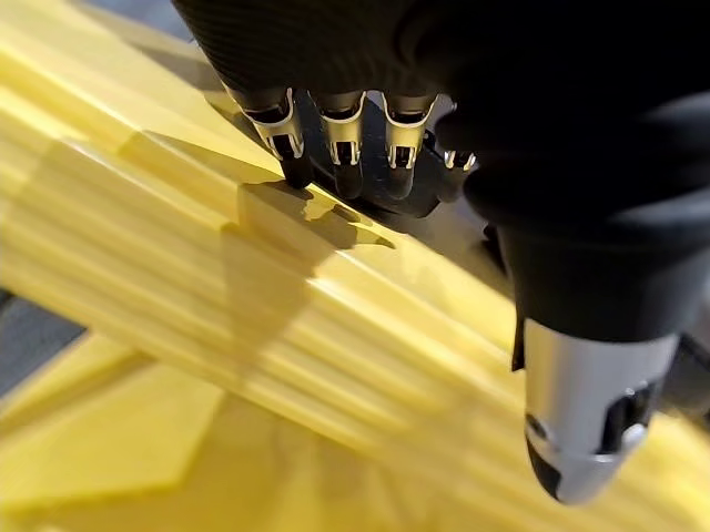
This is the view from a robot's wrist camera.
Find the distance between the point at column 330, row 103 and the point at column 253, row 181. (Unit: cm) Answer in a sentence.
The point at column 330, row 103 and the point at column 253, row 181 are 3.9 centimetres apart.

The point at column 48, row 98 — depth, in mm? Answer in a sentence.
The point at column 48, row 98 appears at a camera distance of 99 millimetres.

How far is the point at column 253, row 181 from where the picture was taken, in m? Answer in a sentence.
In this image, the depth of the point at column 253, row 181 is roughly 0.126 metres.

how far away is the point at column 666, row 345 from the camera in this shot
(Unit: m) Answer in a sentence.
The point at column 666, row 345 is at a depth of 0.061 metres.

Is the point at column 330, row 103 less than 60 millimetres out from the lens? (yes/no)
no

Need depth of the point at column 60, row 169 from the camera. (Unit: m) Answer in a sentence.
The camera is separated from the point at column 60, row 169 by 0.099 metres.

